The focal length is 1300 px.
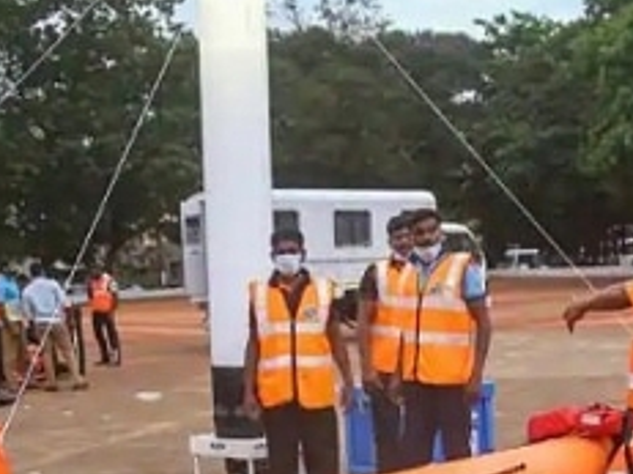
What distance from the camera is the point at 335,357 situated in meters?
6.97

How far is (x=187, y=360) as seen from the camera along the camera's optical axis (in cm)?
1898

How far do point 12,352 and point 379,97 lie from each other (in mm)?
27431

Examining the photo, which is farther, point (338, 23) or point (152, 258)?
point (152, 258)

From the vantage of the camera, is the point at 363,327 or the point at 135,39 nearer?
the point at 363,327

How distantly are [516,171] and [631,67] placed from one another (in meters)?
8.92

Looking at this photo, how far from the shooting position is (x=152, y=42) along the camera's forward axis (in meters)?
41.9

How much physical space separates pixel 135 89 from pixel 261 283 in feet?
117

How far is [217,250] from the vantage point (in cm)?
762

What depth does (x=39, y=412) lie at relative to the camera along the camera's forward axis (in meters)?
13.5

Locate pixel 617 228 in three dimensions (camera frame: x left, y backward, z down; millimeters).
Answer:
(-11692, -49801, -345)

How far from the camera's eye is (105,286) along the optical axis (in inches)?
734

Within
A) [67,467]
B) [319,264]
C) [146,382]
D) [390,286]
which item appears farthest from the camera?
[319,264]

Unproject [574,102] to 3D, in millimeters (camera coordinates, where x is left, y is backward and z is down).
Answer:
(-8556, -42930, -4514)

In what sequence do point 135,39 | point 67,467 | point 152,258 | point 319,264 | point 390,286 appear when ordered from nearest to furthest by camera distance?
point 390,286
point 67,467
point 319,264
point 135,39
point 152,258

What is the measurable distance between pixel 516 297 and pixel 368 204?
12998 mm

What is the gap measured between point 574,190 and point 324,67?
9.42 metres

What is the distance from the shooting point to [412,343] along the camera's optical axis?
688 cm

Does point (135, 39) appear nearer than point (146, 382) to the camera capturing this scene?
No

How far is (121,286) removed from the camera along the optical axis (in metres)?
53.2

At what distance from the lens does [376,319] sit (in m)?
7.15

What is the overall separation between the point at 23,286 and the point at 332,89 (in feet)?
87.9

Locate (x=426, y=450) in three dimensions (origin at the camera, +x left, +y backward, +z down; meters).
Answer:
(-0.58, -6.94, 1.14)
